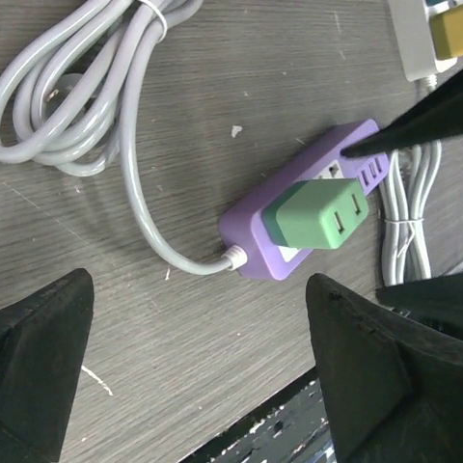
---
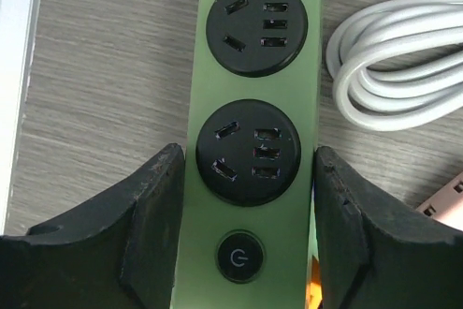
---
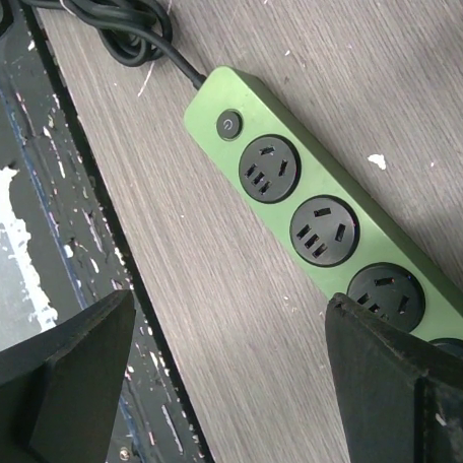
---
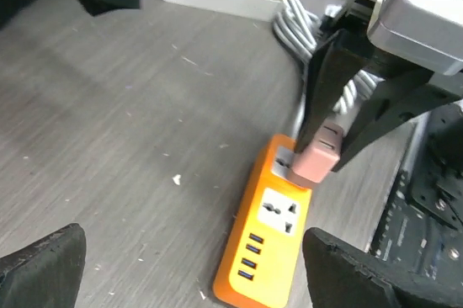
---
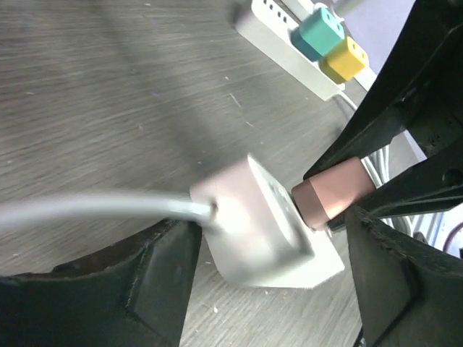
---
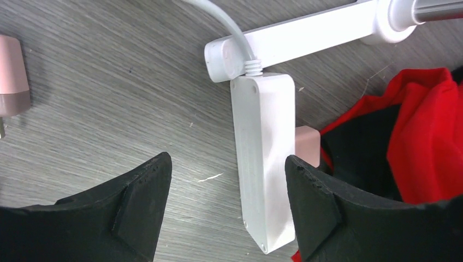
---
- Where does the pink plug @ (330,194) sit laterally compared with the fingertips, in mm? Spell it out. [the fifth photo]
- Right by thirty-two millimetres.
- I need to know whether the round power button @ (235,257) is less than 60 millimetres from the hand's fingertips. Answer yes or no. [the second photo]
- Yes.
